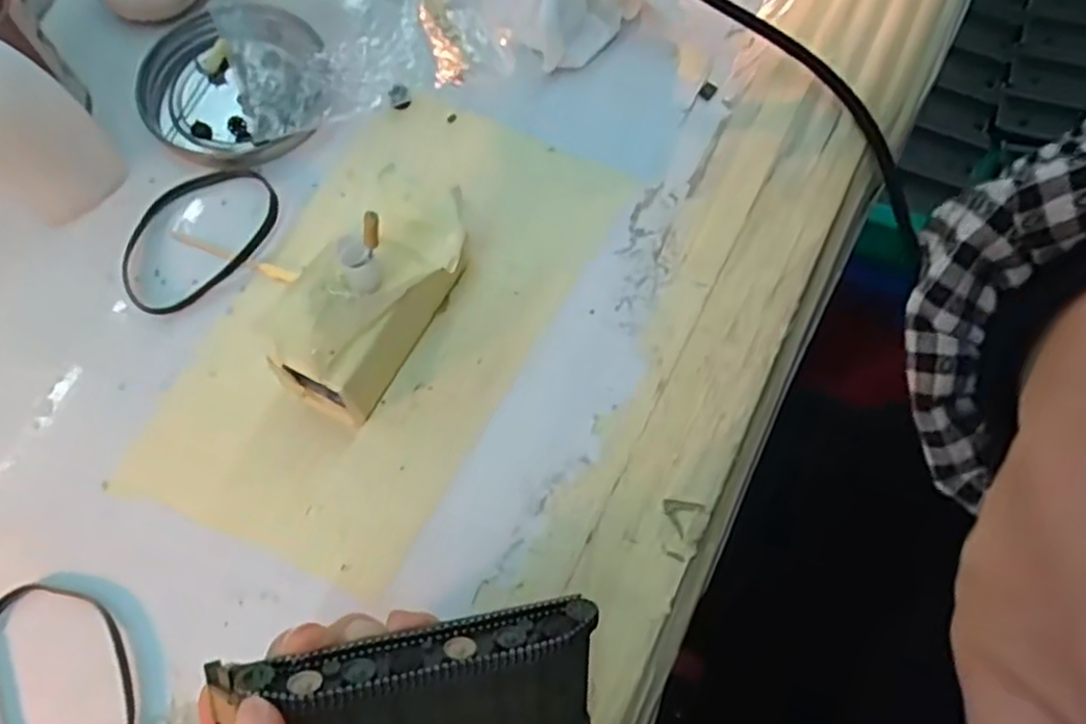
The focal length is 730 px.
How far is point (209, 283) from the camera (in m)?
0.284
